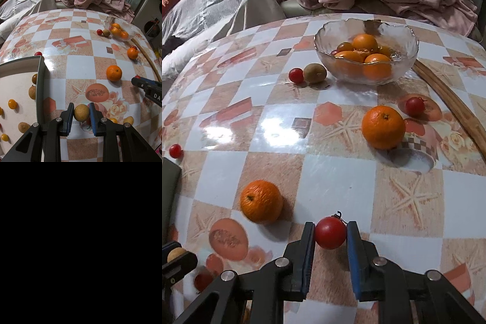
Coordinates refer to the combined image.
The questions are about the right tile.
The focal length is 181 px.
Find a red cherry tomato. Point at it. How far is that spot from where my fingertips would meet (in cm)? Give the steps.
Where the fingertips would meet: pixel (331, 232), depth: about 12.9 cm
Red cherry tomato: pixel (330, 232), depth: about 10.5 cm
Ahead = object depth - fingertip depth = 10.5 - 12.9 = -2.4 cm
Right of the fingertips: about 0.0 cm
Down from the fingertips: about -0.7 cm
Straight-line distance = sqrt(ahead^2 + right^2 + down^2) = sqrt((-2.4)^2 + 0.0^2 + (-0.7)^2) = 2.5 cm
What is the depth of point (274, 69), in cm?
22.0
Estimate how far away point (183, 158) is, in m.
0.19
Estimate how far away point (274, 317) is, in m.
0.04
